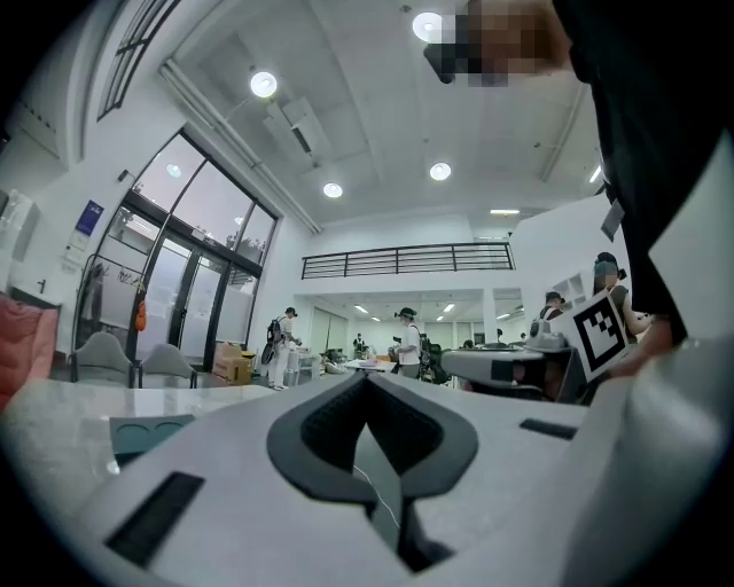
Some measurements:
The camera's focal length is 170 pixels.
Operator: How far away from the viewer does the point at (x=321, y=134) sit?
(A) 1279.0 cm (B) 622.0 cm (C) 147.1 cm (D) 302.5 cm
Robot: D
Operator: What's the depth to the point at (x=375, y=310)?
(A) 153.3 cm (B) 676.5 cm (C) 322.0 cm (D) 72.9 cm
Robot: B
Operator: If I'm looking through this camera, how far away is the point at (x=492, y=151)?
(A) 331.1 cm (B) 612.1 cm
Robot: A
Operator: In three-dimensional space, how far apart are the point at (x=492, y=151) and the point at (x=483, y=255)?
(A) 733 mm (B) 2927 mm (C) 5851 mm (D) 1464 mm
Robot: B
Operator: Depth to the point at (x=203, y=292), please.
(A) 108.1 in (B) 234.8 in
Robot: A
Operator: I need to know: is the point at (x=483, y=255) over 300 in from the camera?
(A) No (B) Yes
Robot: A
